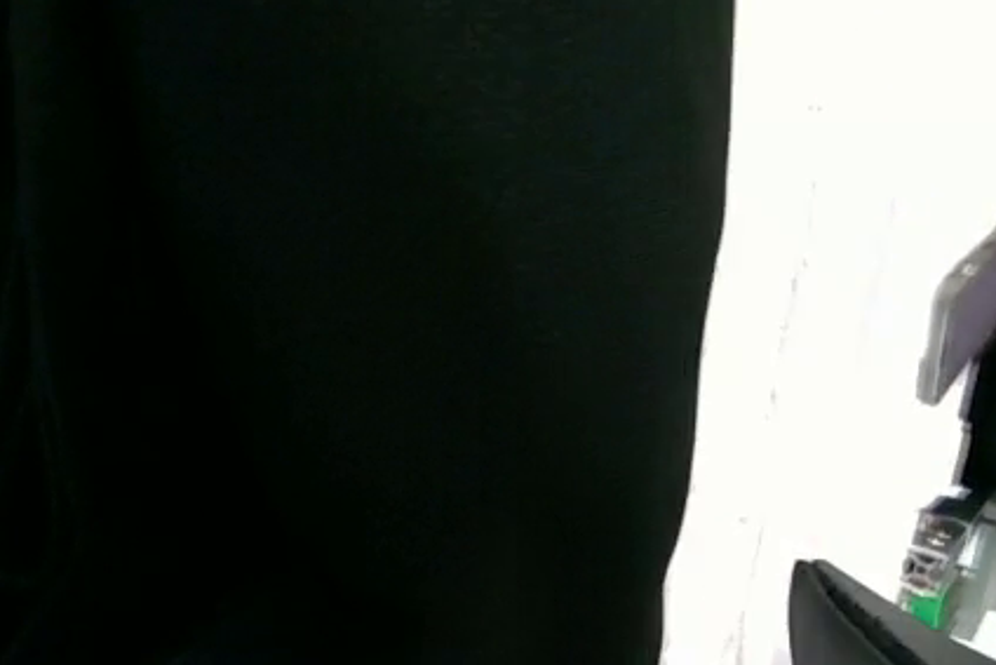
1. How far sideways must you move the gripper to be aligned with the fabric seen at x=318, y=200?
20 mm left
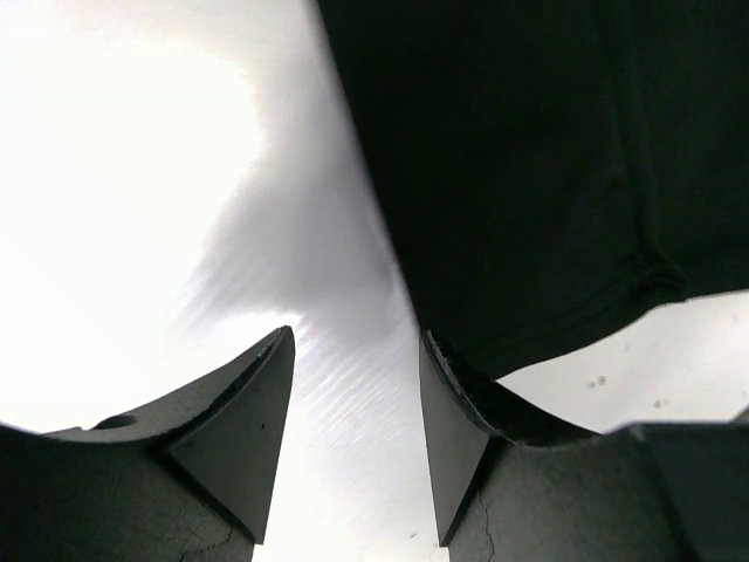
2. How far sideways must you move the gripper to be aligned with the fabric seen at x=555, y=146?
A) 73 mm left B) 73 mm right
B) 73 mm right
